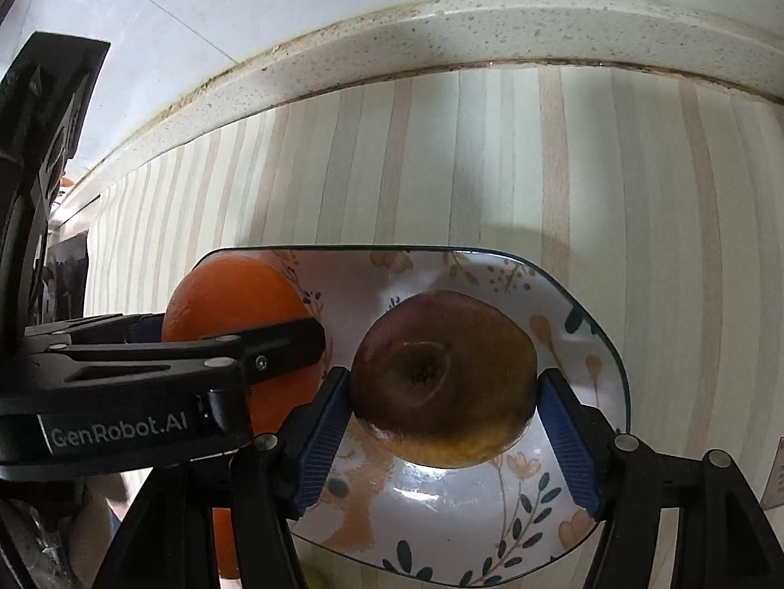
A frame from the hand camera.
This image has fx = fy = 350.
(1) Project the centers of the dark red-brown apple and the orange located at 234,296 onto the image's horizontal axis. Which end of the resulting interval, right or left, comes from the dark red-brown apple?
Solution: Right.
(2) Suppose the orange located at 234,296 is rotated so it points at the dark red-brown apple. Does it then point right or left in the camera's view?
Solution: Right.
